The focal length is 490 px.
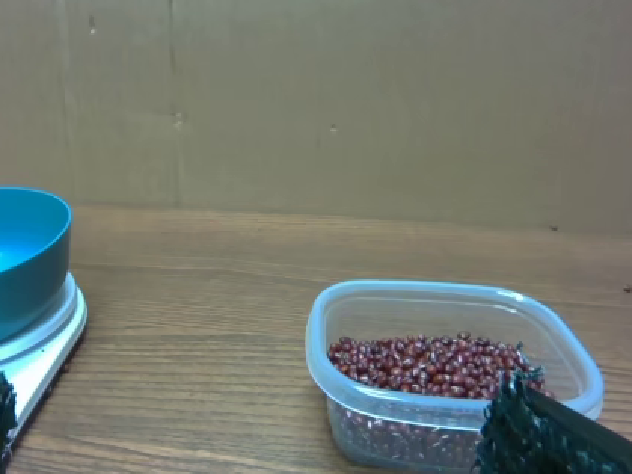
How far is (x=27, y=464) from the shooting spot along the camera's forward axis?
0.279 meters

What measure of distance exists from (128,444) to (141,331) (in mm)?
116

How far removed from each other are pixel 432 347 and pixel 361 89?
1.097ft

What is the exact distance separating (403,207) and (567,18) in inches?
10.31

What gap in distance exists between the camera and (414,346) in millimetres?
346

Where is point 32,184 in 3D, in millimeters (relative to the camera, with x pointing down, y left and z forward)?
(-71, 386, 622)

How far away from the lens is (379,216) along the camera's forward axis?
63.8cm

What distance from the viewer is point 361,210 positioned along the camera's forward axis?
635mm

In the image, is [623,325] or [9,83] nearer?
[623,325]

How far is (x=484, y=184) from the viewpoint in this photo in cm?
61.9

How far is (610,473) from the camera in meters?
0.070

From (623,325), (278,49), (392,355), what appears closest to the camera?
(392,355)

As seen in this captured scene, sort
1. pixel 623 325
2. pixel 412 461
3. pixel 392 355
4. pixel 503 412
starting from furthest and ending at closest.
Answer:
1. pixel 623 325
2. pixel 392 355
3. pixel 412 461
4. pixel 503 412

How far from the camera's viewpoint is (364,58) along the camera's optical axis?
0.556 metres

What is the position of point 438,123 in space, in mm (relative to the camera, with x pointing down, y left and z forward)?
(-133, -140, 587)

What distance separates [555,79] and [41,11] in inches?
23.19

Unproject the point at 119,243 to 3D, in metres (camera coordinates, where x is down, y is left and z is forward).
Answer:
(0.008, 0.222, 0.532)

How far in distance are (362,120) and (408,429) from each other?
1.309 ft

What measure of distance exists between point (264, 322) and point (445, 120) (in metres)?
0.327

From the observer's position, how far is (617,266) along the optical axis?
0.559 m

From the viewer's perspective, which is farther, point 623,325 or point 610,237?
point 610,237

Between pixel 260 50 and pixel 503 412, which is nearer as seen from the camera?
pixel 503 412

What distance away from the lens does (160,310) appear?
0.426m
